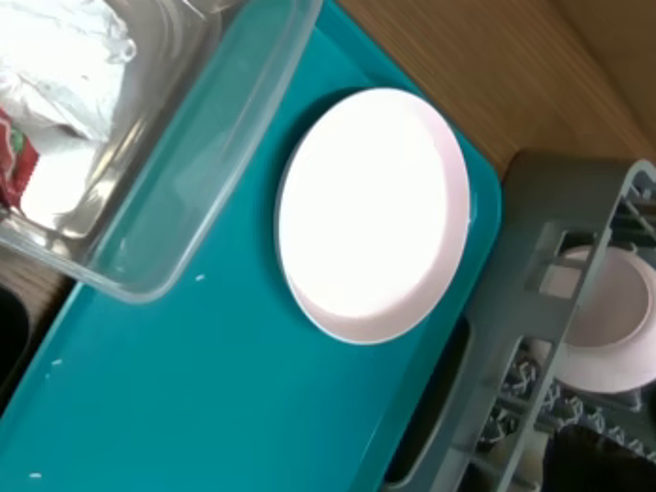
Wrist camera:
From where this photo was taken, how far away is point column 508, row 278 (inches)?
Somewhere near 20.9 in.
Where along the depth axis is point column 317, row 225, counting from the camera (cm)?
That's 43.5 cm.
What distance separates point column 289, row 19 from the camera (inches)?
Looks like 11.7 in.
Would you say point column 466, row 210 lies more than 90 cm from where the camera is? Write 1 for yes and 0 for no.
0
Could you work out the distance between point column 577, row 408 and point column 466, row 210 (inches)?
The distance is about 10.2 in.
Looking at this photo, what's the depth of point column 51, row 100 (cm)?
About 29.5 cm from the camera.
